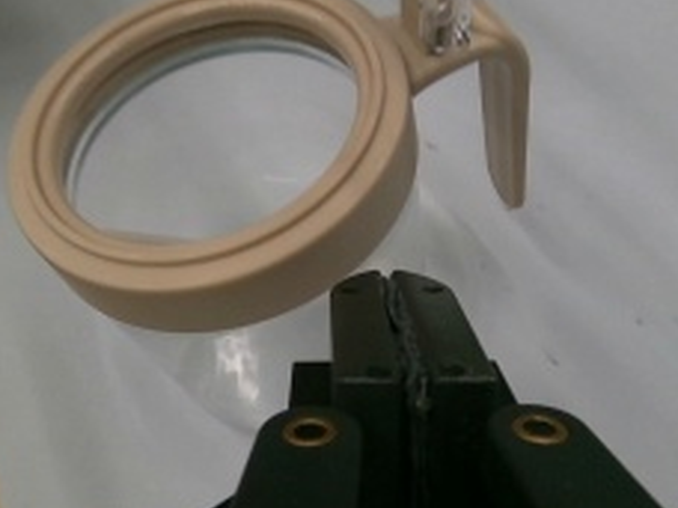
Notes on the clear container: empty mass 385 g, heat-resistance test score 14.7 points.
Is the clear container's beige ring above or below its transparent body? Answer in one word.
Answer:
Above
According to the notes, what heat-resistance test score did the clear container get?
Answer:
14.7 points
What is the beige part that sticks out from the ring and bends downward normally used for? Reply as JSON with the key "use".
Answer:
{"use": "holding and lifting the container"}
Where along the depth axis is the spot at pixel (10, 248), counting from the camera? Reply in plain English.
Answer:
The distance between the lens and the spot at pixel (10, 248) is 23.5 cm.
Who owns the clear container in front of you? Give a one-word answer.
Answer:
Unknown
